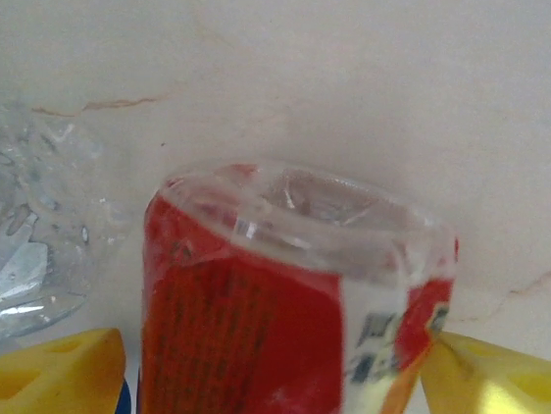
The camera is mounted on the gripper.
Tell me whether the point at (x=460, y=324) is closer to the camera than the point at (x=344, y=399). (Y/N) N
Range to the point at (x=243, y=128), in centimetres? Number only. 11.3
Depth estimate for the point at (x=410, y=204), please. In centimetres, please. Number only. 10.8
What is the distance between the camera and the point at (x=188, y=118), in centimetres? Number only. 11.5
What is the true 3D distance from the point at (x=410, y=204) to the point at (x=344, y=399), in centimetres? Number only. 6.1
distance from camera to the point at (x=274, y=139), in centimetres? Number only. 11.2
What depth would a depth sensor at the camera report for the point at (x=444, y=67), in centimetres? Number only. 10.0
